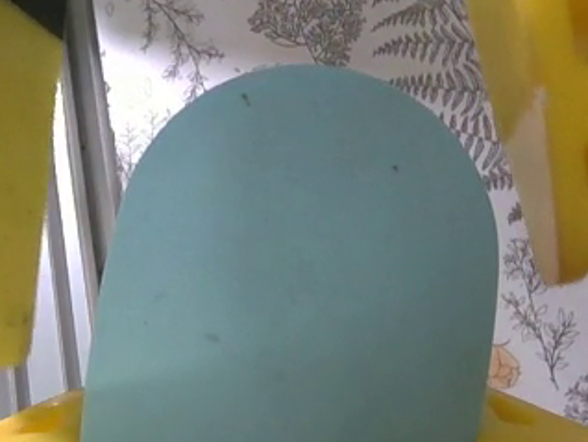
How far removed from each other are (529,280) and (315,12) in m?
0.16

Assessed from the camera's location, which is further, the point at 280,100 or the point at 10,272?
the point at 10,272

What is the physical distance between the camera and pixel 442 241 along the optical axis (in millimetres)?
71

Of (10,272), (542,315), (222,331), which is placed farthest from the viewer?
(542,315)

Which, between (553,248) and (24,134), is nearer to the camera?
(553,248)

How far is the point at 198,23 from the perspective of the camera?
0.37 meters

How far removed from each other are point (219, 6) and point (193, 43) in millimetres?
24

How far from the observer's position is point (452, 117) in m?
0.32

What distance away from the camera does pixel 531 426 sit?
7.9 centimetres

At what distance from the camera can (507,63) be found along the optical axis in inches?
3.17

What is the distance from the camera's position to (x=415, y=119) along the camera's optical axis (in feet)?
0.23

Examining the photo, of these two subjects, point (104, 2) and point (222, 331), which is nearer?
point (222, 331)

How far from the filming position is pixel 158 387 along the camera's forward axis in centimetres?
7.0

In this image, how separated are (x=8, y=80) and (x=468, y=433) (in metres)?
0.07

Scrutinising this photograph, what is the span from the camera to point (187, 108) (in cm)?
7.1

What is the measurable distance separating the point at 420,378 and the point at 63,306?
320 millimetres

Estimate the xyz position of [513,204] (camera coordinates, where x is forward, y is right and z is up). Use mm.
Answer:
(309, 92, 8)

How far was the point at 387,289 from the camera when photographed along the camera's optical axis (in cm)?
7.0

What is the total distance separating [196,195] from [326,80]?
1.7cm

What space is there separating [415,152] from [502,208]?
9.84 inches

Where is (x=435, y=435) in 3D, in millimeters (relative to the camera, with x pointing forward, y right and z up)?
(72, 13, -20)

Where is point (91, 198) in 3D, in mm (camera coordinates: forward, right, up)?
(370, -105, 12)

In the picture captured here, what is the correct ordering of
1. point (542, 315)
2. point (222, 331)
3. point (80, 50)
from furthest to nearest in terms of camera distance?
point (80, 50)
point (542, 315)
point (222, 331)
